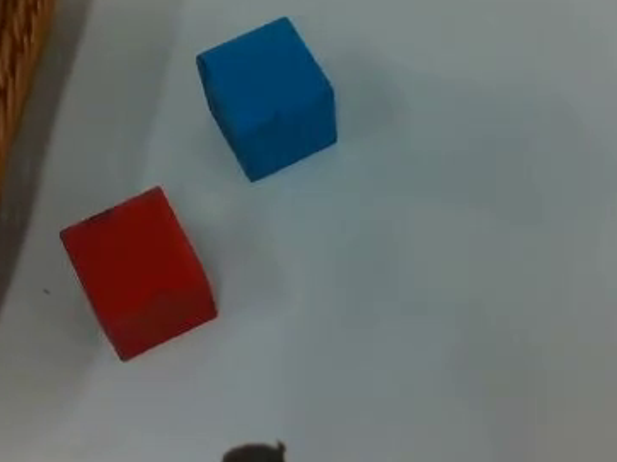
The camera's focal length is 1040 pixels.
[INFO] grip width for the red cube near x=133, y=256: 4.8 cm
